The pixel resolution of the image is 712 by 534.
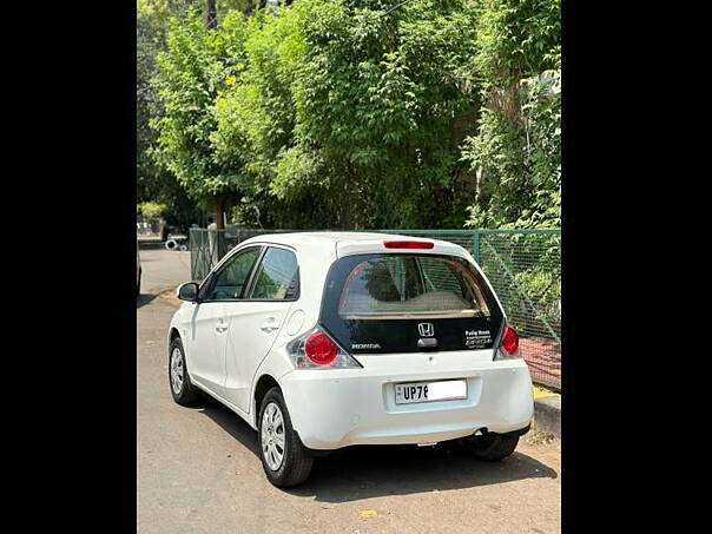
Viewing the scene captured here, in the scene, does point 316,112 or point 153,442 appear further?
point 316,112

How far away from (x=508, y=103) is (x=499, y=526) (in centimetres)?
590

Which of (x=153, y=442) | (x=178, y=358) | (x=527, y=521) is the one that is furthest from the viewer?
(x=178, y=358)

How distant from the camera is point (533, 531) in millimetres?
3817

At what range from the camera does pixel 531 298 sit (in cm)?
689

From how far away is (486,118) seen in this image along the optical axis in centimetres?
883

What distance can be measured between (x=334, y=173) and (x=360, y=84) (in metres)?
2.12

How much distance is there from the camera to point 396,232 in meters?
8.45

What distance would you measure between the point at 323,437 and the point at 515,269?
11.9 feet

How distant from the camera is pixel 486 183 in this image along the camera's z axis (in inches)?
368

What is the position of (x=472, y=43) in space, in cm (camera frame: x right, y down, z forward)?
(163, -314, 955)

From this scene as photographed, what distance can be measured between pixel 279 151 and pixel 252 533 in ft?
29.5

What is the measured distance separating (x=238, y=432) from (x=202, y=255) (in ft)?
41.2

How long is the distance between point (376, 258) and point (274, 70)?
26.9 feet

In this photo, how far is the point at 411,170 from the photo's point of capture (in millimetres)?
10186

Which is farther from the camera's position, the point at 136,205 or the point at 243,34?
the point at 243,34

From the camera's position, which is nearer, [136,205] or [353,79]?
[136,205]

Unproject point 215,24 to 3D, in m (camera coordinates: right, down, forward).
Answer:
(-4.71, -8.13, 22.69)

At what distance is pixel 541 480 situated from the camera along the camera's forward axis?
463cm

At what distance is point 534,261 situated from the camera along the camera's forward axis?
677 centimetres

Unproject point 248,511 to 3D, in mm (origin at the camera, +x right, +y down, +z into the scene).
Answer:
(-635, 1435, 4013)

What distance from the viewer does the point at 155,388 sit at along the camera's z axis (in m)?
7.04

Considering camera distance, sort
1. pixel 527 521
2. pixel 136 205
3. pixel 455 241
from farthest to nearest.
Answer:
pixel 455 241 > pixel 527 521 > pixel 136 205
